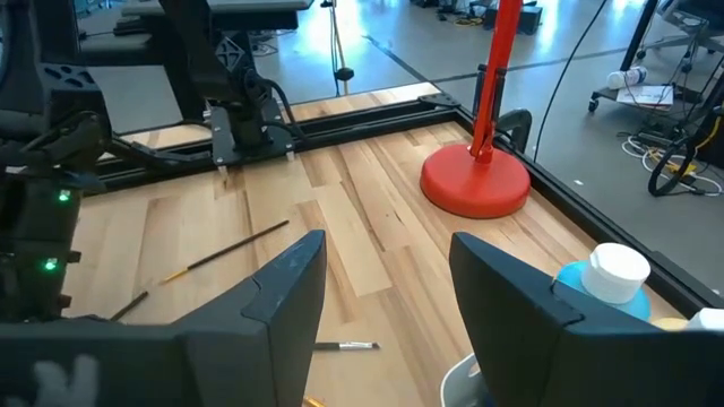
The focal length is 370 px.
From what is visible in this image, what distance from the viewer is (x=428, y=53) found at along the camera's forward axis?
3.525 metres

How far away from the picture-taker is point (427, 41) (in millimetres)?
3835

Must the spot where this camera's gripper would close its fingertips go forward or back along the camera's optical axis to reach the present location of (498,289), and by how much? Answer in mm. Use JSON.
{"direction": "back", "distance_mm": 32}

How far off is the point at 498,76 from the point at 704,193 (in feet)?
7.074

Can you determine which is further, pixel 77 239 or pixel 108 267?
pixel 77 239

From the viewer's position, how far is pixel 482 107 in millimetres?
442

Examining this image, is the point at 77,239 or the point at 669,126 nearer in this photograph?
the point at 77,239

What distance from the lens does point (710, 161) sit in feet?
6.587

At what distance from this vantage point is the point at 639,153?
2.150 metres

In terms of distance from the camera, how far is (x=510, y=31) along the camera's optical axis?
1.273 ft

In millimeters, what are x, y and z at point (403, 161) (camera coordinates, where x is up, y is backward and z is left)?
(70, -580, -70)

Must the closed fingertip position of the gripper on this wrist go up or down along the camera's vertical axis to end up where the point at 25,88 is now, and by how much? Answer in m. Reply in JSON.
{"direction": "up", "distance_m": 0.110}

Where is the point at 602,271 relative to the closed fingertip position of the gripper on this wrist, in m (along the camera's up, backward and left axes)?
(-0.018, -0.087, -0.121)

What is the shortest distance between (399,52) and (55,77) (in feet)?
11.912

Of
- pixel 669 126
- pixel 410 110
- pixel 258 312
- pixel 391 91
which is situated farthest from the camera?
pixel 669 126

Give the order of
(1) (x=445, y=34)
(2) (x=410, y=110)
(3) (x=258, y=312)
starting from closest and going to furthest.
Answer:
(3) (x=258, y=312) → (2) (x=410, y=110) → (1) (x=445, y=34)

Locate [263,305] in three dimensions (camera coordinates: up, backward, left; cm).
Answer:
(-1.7, -6.3, 1.6)

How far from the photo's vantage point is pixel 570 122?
246.5 centimetres

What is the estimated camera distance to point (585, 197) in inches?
73.75

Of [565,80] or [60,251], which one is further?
[565,80]

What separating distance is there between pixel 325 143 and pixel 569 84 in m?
3.052

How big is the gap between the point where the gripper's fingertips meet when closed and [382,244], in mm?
335

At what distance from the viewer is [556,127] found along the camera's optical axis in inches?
95.84

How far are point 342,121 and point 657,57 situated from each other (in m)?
3.912

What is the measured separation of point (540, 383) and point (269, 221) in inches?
17.47

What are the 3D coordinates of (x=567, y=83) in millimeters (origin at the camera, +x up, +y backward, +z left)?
(998, -2968, -1704)

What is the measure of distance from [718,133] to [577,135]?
658mm
